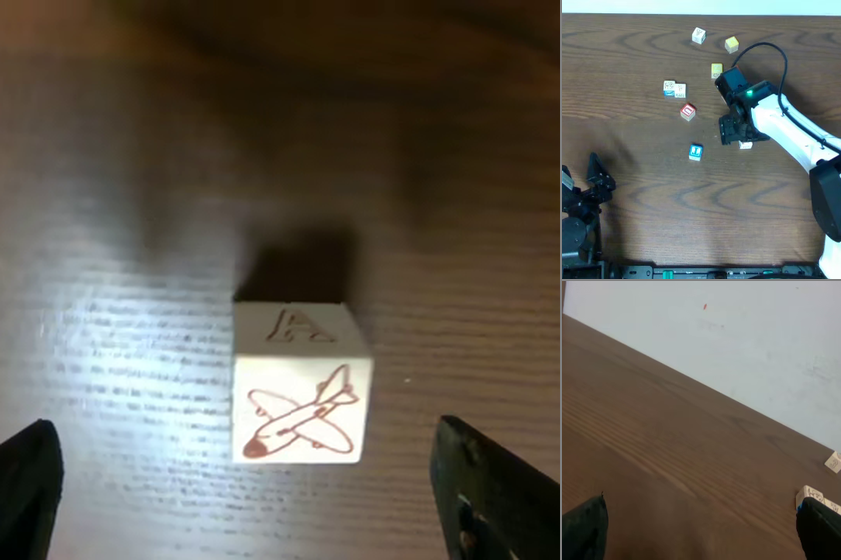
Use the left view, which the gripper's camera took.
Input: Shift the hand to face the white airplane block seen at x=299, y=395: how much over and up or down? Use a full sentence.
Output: You point straight at the white airplane block seen at x=299, y=395 after moving 14 mm right and 2 mm up.
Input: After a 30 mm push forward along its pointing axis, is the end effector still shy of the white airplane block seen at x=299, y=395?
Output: No.
